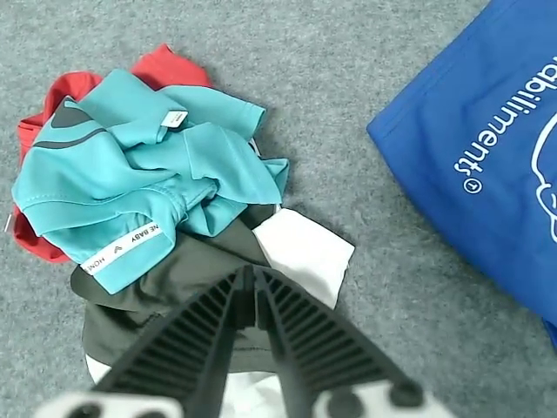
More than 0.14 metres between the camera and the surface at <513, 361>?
yes

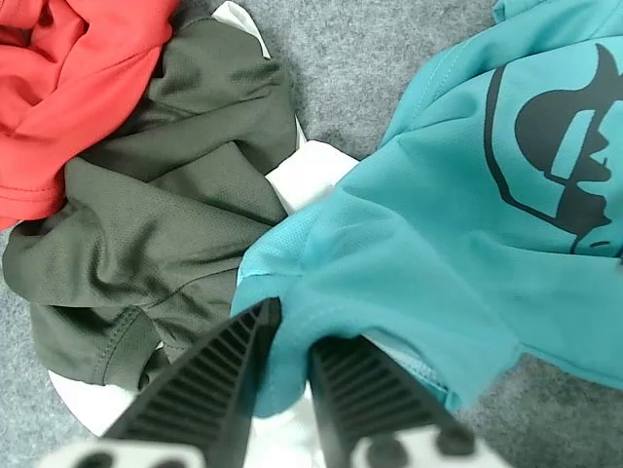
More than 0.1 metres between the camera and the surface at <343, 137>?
yes

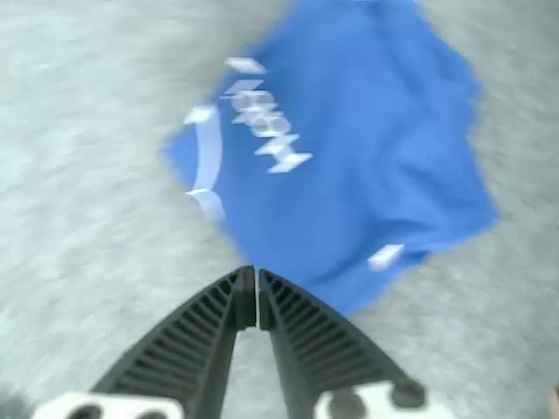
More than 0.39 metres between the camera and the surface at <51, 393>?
no

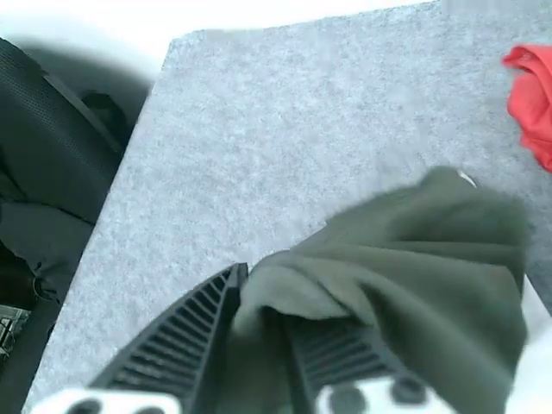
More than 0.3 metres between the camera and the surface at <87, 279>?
yes

